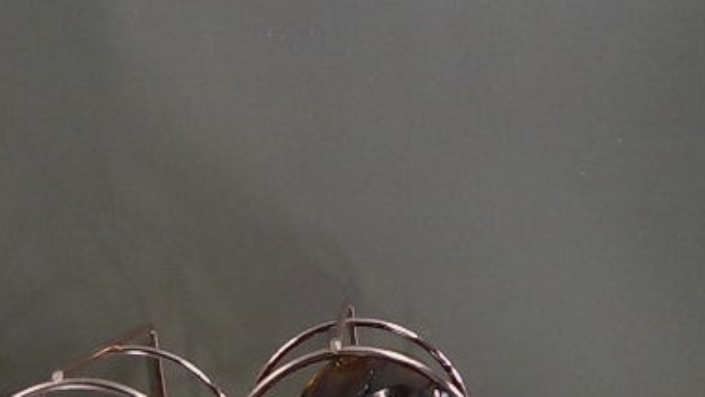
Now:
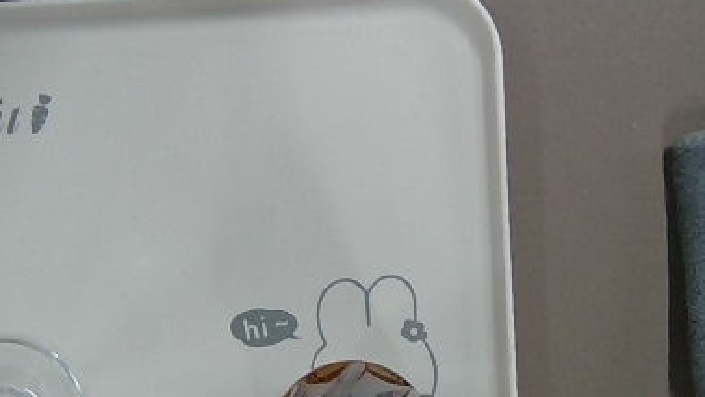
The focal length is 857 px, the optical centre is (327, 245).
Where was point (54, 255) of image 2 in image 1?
out of view
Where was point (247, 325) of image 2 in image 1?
out of view
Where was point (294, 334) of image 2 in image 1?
out of view
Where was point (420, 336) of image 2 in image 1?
out of view
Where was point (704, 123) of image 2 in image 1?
out of view
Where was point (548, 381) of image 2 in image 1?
out of view
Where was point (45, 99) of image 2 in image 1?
out of view
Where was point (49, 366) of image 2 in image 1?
out of view
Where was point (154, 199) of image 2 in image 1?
out of view
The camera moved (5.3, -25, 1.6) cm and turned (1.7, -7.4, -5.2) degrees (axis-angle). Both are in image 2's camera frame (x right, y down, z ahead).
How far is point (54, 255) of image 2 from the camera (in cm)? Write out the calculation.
In image 1: out of view, so can't triangulate
Depth ≈ 36.7 cm
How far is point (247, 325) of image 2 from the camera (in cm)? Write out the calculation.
In image 1: out of view, so can't triangulate
Depth ≈ 36.3 cm
